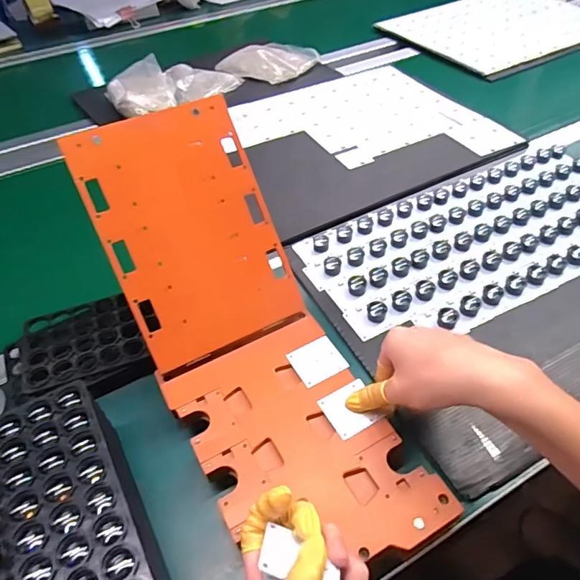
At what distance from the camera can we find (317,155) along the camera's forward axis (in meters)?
0.739

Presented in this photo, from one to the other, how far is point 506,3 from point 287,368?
122.5cm

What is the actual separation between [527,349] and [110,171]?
44.7 cm

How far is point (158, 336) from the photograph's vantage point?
1.440 ft

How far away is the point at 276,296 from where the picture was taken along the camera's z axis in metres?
0.480

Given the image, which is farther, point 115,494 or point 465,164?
point 465,164

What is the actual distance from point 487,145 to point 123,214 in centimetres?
58.5

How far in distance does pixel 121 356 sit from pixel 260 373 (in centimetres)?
14.8

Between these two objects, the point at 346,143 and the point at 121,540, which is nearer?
the point at 121,540

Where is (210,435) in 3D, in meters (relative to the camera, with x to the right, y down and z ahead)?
(-0.070, 0.129, 0.410)

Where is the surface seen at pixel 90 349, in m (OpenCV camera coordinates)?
(-0.207, 0.061, 0.481)

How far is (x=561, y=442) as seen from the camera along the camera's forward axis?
311 mm

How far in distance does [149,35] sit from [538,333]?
4.304 ft

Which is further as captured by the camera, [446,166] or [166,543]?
[446,166]

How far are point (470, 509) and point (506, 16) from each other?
120.2 centimetres

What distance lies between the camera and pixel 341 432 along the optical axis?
40.5cm

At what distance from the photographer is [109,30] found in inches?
48.32

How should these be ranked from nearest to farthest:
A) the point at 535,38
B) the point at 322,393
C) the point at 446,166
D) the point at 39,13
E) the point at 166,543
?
the point at 166,543 < the point at 322,393 < the point at 446,166 < the point at 535,38 < the point at 39,13

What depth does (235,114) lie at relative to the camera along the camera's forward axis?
835 mm

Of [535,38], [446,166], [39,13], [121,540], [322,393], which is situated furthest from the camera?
[39,13]

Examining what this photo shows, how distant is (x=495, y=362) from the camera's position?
0.334 metres

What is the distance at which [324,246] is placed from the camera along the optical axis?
0.598 meters

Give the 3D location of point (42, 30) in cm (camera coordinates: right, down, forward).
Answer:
(-64.8, -68.0, 121.5)
